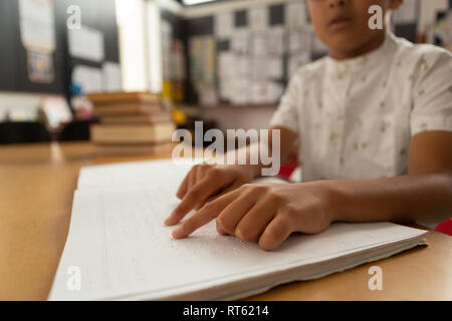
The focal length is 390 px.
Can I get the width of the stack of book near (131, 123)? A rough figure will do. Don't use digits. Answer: Twenty-four centimetres
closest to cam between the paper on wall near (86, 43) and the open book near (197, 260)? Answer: The open book
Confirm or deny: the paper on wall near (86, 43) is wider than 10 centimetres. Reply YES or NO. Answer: YES
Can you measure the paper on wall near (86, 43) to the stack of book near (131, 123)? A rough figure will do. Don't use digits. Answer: One hundred twenty-five centimetres
